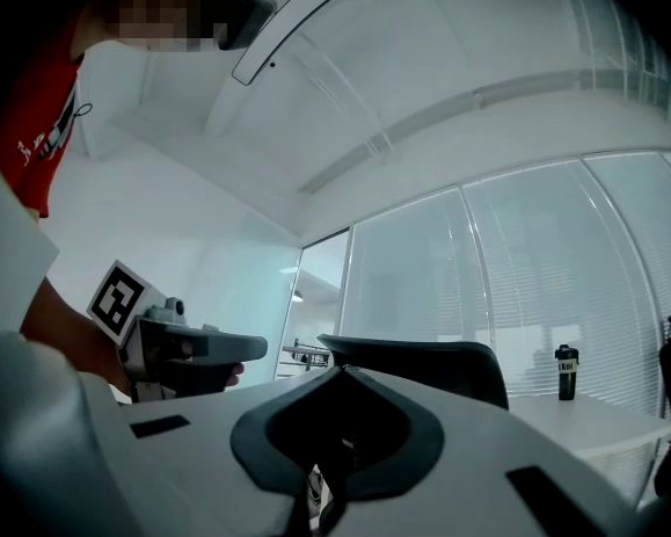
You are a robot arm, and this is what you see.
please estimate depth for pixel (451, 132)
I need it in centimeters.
About 149.4 cm.
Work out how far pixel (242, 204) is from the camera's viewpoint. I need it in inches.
About 79.9 in from the camera.
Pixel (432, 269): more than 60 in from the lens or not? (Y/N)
N
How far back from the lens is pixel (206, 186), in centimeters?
It's about 173.0 cm away.
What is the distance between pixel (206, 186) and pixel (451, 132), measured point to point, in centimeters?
About 290.5 cm.
